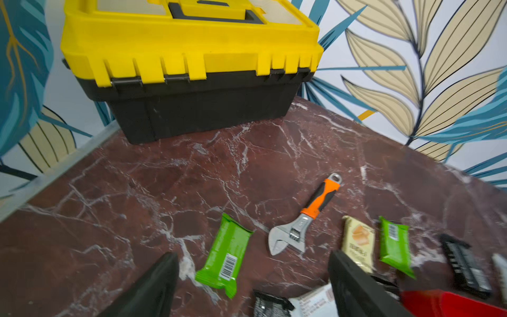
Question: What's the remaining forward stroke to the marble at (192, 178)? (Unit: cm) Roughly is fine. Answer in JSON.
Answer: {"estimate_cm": 19}

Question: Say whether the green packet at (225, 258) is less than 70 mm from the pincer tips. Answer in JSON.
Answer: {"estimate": false}

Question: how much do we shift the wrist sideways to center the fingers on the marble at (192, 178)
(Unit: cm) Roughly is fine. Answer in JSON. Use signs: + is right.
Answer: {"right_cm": -10}

